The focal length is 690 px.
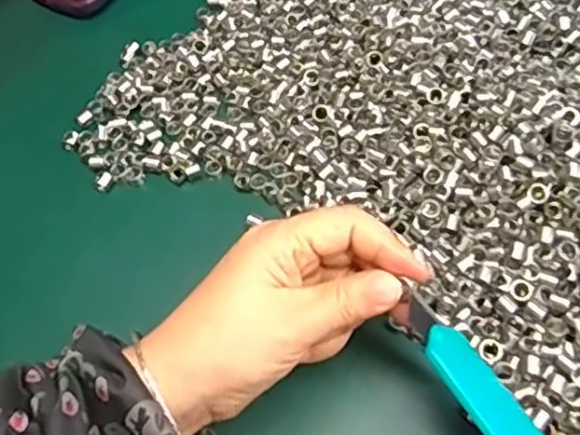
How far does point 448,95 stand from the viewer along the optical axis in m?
0.392

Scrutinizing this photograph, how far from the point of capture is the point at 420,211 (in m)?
0.365

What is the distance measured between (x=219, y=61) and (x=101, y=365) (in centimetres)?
23.1

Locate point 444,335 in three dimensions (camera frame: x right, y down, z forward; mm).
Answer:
(62, 46, 284)

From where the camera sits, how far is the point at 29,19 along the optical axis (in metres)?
0.505

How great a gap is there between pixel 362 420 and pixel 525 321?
90mm

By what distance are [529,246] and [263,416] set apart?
0.503ft

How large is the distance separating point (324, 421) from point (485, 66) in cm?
21.7

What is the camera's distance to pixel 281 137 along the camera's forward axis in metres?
0.408

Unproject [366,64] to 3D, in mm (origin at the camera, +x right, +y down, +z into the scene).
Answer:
(48, -95, 416)

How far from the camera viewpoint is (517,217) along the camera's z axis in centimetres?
35.1

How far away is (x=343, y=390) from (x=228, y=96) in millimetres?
191

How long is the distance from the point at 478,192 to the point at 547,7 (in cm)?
15.6

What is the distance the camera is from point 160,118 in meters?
0.435

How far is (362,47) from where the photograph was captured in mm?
423

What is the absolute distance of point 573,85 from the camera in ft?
1.289

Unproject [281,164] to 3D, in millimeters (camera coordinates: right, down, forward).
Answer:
(-4, -32, 404)

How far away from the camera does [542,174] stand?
350mm
